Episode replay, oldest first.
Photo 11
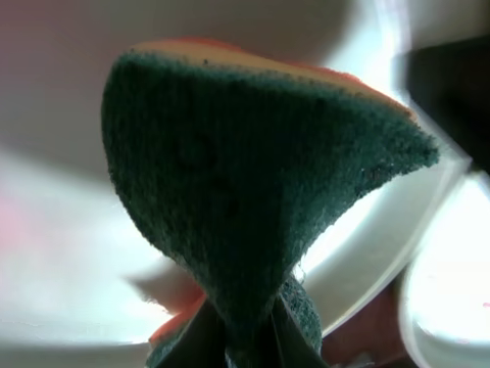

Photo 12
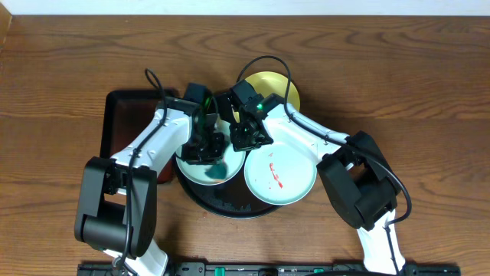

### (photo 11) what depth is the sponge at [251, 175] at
Somewhere near 0.060m.

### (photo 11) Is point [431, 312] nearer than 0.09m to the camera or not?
no

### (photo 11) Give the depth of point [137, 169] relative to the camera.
Looks like 0.066m.

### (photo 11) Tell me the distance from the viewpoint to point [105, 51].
I'd say 0.081m.

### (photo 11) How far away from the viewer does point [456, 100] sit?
That's 0.085m.

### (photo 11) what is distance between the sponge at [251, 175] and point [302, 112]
About 0.014m apart.

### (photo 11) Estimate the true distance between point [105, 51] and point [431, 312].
My estimate is 0.202m.

